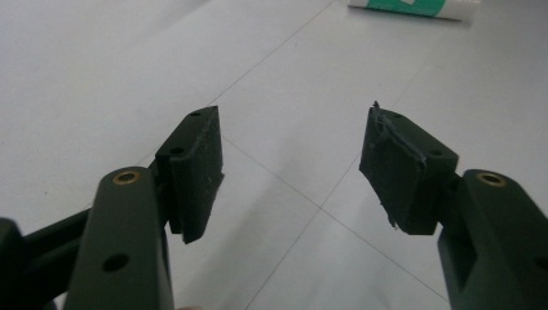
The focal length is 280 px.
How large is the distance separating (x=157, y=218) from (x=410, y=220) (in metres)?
0.068

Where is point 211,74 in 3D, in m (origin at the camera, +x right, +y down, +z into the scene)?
(-0.043, -0.055, 0.191)

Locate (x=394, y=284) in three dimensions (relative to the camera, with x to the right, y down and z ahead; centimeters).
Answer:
(5.6, 6.0, 12.9)

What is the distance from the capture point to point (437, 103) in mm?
186

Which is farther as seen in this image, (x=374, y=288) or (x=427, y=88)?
(x=427, y=88)

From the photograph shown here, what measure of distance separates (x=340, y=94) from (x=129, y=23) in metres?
0.169

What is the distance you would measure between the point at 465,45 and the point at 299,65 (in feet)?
0.440

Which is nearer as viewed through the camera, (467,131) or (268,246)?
(268,246)

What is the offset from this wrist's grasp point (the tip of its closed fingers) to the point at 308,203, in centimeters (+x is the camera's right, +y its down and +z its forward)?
(1.3, 3.0, 4.0)

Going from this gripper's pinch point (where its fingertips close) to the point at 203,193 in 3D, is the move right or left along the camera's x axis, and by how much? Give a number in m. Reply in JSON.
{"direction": "left", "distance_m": 0.028}

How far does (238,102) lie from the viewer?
0.180 metres

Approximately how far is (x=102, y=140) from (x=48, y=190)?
0.121 ft

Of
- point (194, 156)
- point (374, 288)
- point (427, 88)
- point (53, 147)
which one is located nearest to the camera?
point (194, 156)

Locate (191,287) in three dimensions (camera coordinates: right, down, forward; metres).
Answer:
(-0.037, 0.059, 0.125)

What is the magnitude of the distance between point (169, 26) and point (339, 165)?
16.6 centimetres

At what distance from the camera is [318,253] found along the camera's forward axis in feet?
0.442

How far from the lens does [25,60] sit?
0.191 m

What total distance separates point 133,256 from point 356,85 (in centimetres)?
17.2

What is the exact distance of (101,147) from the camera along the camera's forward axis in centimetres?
15.9

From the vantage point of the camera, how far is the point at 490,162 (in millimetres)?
164

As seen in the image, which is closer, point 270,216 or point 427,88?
point 270,216

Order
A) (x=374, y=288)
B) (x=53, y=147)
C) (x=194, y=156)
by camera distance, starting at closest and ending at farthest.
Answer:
(x=194, y=156), (x=374, y=288), (x=53, y=147)

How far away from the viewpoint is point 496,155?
6.57 inches

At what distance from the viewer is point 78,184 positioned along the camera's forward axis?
0.147m

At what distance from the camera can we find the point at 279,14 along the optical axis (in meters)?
0.226

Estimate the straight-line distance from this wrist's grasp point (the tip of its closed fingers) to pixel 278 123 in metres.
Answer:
0.067

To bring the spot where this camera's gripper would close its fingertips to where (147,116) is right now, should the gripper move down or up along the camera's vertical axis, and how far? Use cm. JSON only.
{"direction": "up", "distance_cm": 1.9}
